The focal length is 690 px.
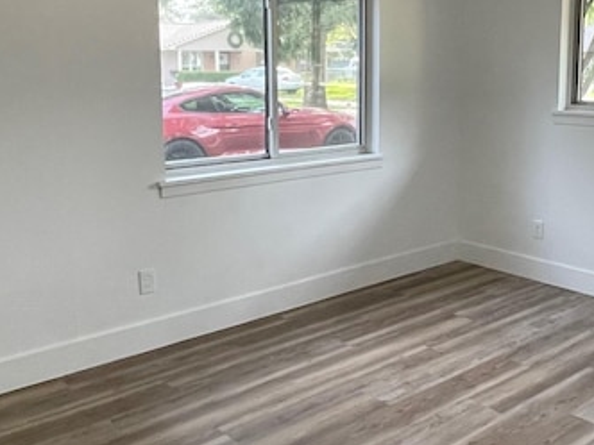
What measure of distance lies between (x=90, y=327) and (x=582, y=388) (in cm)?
231

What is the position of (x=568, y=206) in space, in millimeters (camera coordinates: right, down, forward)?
(1736, -99, 4258)

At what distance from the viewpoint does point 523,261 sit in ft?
15.1

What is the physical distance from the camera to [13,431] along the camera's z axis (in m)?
3.00

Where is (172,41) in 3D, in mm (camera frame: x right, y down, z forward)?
(-628, -928, 3557)

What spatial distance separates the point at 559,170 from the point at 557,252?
21.5 inches

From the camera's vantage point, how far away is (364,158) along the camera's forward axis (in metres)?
4.34

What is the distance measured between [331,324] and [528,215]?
1.59m

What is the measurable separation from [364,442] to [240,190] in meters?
1.60

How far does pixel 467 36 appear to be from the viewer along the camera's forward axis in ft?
15.1

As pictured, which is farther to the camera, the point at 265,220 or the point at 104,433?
the point at 265,220

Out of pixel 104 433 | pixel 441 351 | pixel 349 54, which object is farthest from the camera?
pixel 349 54

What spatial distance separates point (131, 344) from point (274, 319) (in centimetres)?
81

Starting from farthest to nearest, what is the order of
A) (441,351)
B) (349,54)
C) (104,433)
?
1. (349,54)
2. (441,351)
3. (104,433)

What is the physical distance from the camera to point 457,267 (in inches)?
192

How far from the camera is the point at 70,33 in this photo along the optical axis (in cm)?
318

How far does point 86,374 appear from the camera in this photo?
3.47 metres

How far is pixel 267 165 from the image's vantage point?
3995mm

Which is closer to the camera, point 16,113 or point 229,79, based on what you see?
point 16,113

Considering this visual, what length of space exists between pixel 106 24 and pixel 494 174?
107 inches

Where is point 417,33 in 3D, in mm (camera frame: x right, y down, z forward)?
(809, -1271, 4470)

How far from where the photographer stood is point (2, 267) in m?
3.21

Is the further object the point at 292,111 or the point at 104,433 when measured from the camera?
the point at 292,111
